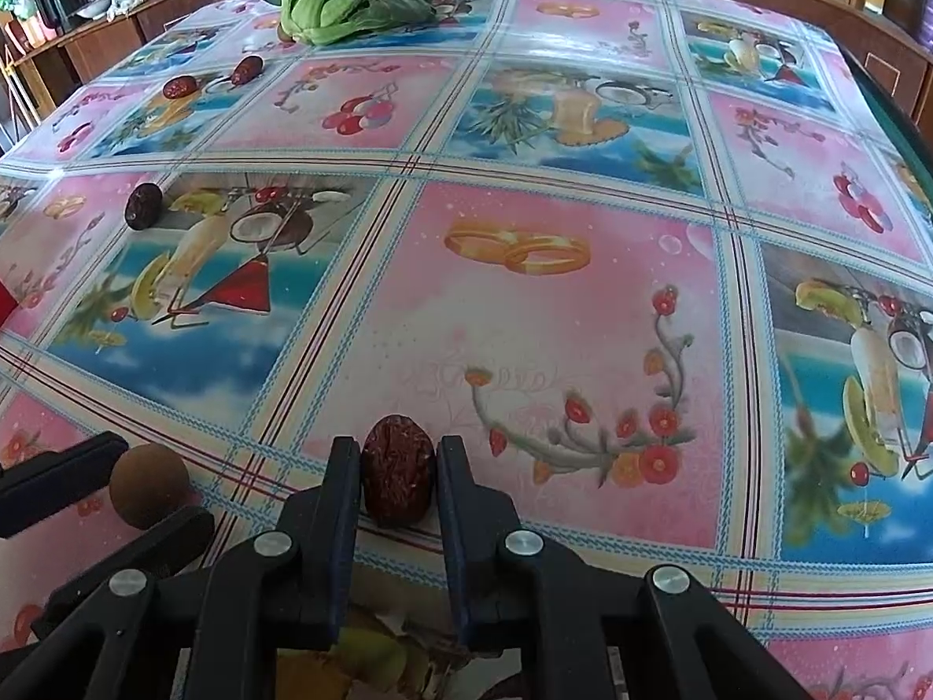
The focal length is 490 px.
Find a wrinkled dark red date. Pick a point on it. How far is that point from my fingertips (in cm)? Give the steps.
Where the fingertips would meet: at (401, 459), depth ≈ 12.9 cm
Wrinkled dark red date: at (397, 479), depth ≈ 11.5 cm
Forward = object depth − fingertip depth = 11.5 − 12.9 = -1.4 cm
Right of the fingertips ≈ -0.1 cm
Down from the fingertips ≈ 0.1 cm
Distance = √(forward² + right² + down²) = √((-1.4)² + (-0.1)² + 0.1²) = 1.4 cm
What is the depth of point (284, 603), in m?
0.07
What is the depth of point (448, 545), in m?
0.09
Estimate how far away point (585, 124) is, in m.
0.22
